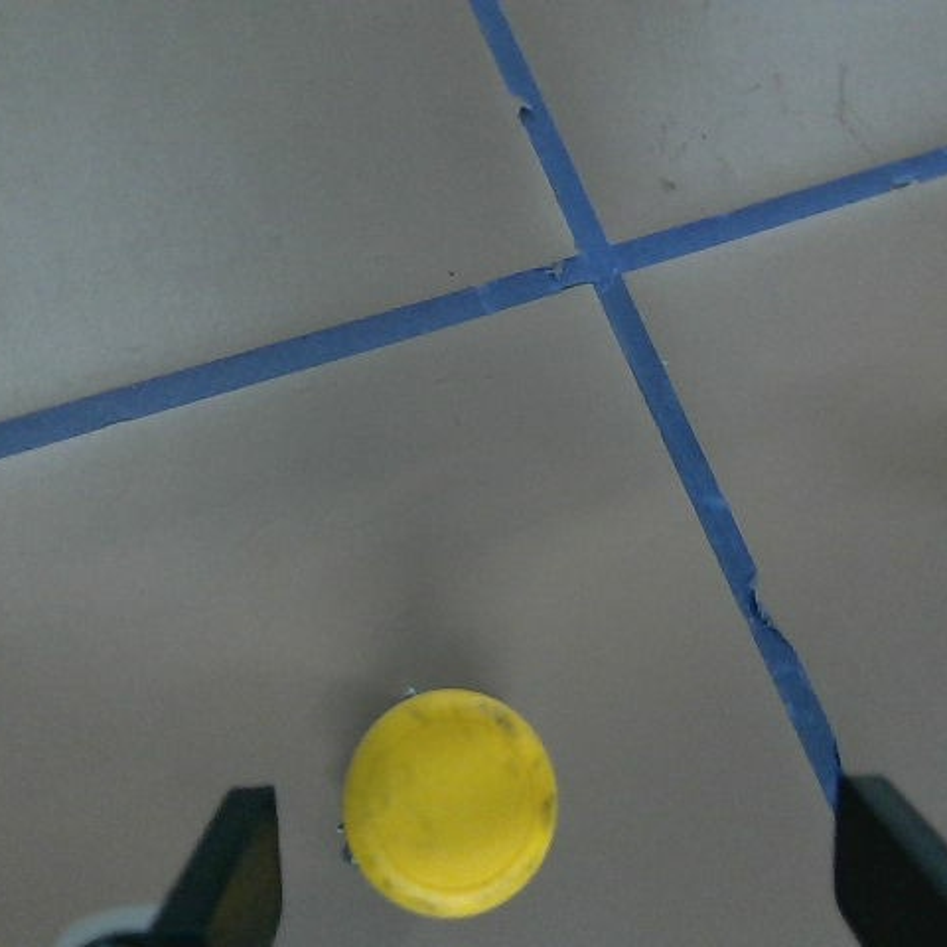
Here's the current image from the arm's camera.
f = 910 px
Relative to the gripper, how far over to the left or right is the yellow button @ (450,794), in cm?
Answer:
Left 1.8 cm.
